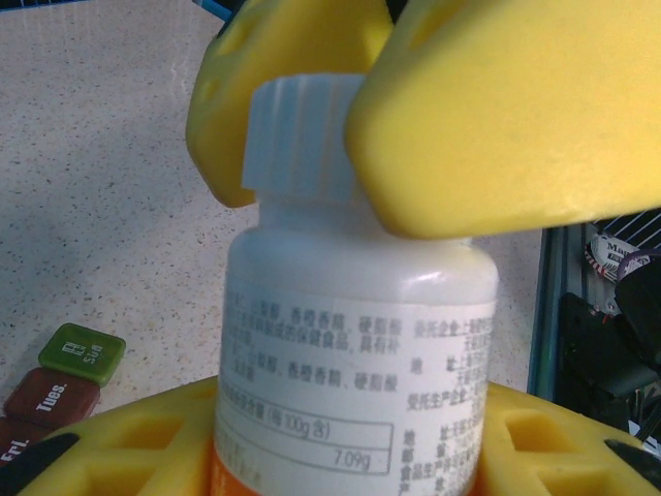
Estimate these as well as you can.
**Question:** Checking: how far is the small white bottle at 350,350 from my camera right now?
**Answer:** roughly 5.2 cm

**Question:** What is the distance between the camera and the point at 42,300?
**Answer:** roughly 27.4 cm

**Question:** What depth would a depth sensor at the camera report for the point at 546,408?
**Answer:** roughly 7.1 cm

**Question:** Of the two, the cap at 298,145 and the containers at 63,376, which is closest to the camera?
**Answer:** the cap

